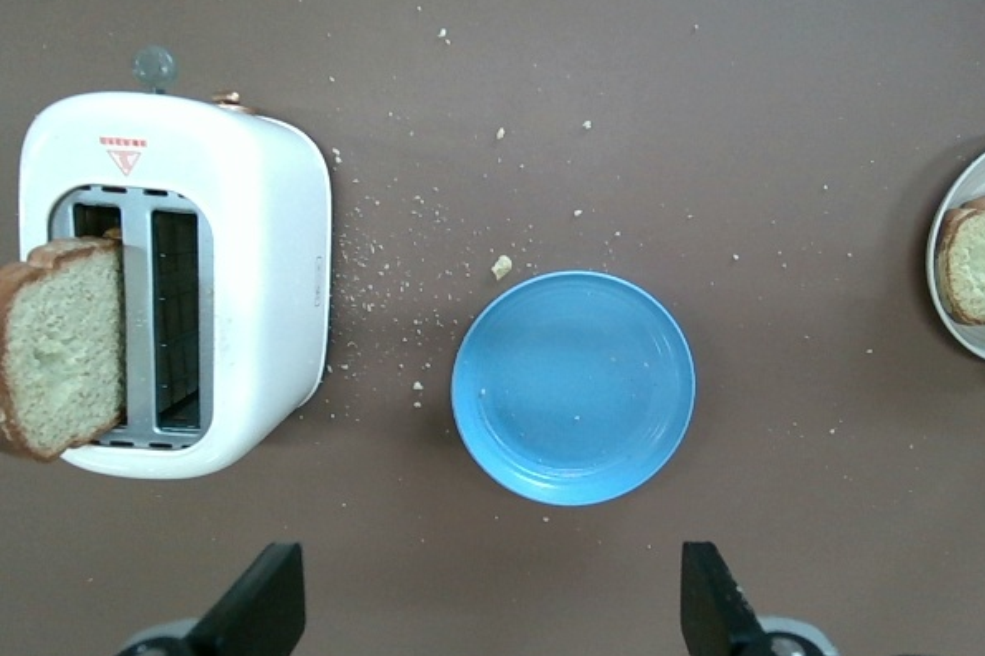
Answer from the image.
**Question:** To wedge a folded napkin into the gap between the toasted slice at <60, 297> and the toaster at <216, 189>, which side of the toasted slice at <60, 297> should it go against, from the camera's view: right or left?
**Answer:** right

**Question:** For a grab at the centre of this view, which way would the grab be too far relative to the toasted slice at <60, 297>, left or right?
**Answer:** right

